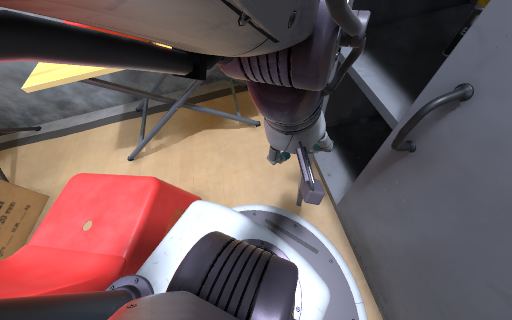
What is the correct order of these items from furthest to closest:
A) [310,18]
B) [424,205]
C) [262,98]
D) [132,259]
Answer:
1. [132,259]
2. [424,205]
3. [262,98]
4. [310,18]

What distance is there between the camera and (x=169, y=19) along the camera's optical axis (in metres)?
0.029

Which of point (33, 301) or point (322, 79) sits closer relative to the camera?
point (322, 79)

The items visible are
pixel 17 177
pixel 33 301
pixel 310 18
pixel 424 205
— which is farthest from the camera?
pixel 17 177

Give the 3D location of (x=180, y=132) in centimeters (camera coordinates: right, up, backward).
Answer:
(-42.0, 15.3, -108.2)

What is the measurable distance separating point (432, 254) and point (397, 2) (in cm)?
60.5

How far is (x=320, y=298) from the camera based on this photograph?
0.267 metres

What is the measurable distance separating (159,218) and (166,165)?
0.426 m

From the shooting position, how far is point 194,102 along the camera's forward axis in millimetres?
1198

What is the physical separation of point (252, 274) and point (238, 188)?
0.708 metres

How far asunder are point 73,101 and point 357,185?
1591 millimetres

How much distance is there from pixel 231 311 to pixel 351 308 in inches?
16.43

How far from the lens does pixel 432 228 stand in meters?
0.317

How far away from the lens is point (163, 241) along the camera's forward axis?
33.3 cm

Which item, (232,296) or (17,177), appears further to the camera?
(17,177)

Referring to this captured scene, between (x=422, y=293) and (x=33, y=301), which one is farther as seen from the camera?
(x=422, y=293)

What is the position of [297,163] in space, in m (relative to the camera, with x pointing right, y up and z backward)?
(0.191, -0.016, -0.896)

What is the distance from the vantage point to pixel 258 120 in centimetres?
106.0

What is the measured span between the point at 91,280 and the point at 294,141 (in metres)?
0.535

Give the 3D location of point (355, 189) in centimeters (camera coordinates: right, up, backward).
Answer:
(27.8, -8.2, -54.3)

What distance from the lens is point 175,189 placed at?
692 millimetres

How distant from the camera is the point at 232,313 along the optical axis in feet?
0.472

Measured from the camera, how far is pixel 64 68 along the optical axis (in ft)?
1.945
